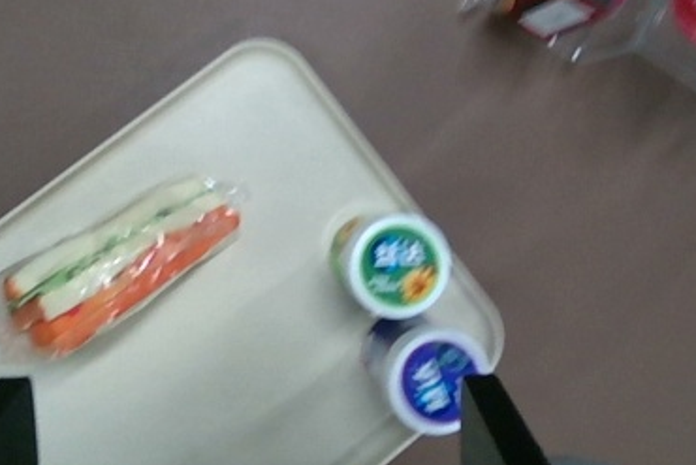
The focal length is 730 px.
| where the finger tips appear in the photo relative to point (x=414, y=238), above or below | below |
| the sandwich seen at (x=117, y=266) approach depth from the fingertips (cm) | 23 |
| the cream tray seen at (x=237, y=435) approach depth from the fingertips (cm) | 28 |
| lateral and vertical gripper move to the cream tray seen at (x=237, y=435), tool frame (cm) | left by 3, down by 18 |
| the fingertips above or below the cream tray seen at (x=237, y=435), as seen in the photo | above |
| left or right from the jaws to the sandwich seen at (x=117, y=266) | left |
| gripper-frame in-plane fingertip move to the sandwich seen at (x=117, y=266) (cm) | left by 9, down by 5 |
